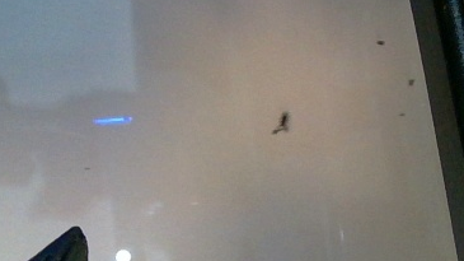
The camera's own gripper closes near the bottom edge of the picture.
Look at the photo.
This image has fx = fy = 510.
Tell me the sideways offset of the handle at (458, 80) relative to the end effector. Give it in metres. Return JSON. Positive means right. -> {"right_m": 0.032}
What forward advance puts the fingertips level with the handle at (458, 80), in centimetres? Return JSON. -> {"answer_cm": 1.5}
